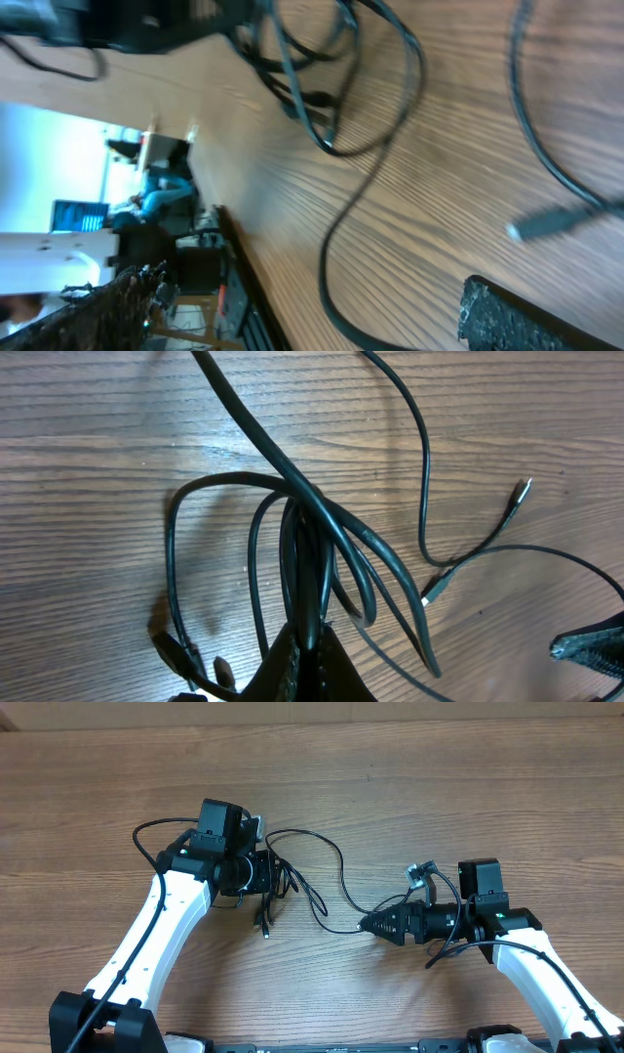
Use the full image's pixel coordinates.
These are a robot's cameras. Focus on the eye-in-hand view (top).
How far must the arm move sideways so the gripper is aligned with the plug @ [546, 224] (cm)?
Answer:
right 11.9 cm
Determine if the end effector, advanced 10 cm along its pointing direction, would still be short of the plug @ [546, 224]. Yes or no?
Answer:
no
